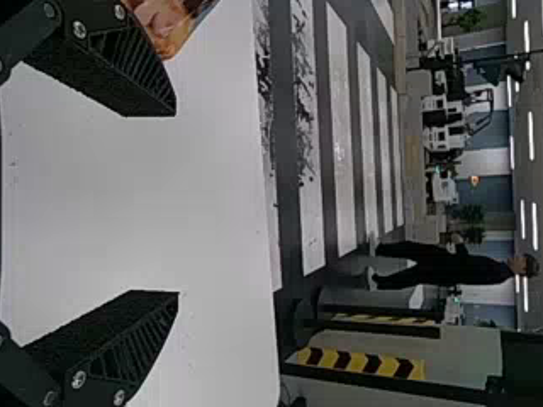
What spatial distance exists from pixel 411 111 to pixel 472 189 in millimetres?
5049

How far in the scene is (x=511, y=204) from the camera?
32.392 ft

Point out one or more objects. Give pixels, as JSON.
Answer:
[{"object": "bag", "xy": [167, 31]}]

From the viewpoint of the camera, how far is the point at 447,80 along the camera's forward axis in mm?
8655

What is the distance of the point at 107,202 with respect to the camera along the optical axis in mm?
386

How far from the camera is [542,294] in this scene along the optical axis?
8376mm

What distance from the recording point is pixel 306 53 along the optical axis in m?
2.737

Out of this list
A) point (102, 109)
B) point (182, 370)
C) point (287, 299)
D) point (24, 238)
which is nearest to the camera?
point (24, 238)

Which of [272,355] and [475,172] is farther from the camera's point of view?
[475,172]

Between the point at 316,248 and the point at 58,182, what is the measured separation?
2.518 metres

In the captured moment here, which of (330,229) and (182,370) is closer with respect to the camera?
(182,370)

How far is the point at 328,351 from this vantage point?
7.743 ft

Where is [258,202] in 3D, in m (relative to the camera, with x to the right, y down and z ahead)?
(-0.020, -0.001, 0.628)

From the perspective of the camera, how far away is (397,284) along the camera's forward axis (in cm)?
457.8

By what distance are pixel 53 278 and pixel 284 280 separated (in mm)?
2029

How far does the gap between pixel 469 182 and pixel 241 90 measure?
11.560 m

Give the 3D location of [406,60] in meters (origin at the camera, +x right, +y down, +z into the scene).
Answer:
(2.419, -2.576, 6.367)

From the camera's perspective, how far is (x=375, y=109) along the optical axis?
4.652 metres
